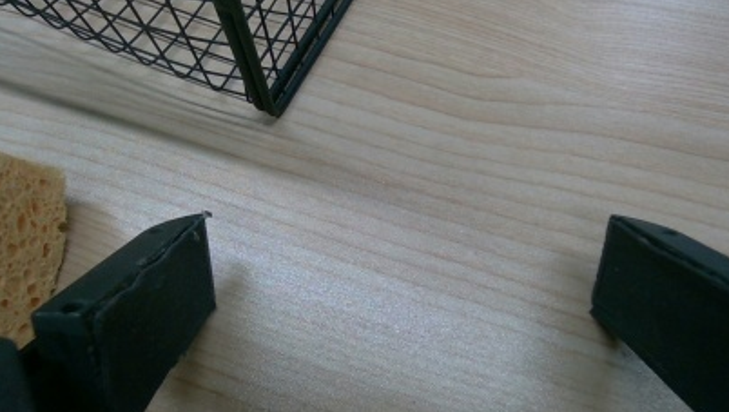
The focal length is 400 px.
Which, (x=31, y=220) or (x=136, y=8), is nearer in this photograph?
(x=31, y=220)

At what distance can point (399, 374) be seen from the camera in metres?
0.088

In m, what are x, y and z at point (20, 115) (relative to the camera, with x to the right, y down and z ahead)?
(-0.107, -0.028, 0.123)

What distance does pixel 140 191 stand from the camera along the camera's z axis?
4.34 inches

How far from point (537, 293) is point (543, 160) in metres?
0.039

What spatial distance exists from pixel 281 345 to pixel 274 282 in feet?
0.050

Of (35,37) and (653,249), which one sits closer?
(653,249)

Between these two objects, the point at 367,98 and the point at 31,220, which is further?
the point at 367,98

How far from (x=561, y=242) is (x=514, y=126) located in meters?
0.038

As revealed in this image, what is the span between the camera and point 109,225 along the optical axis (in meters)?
0.106

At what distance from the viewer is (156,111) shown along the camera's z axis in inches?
4.84

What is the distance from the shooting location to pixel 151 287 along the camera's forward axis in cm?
6.3

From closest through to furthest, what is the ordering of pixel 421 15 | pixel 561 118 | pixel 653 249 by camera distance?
pixel 653 249, pixel 561 118, pixel 421 15

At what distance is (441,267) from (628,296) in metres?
0.040

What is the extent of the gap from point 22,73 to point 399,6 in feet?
0.429

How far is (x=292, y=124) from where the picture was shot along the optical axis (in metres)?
0.120

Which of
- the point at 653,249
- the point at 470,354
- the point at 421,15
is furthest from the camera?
the point at 421,15

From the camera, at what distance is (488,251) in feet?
0.331

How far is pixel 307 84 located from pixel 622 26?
113 millimetres

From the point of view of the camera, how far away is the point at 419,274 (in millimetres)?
98

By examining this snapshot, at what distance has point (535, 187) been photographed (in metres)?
0.109

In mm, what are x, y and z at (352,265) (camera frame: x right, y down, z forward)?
(-3, 15, 100)

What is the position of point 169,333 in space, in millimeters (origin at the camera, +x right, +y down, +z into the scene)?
(-34, 22, 68)
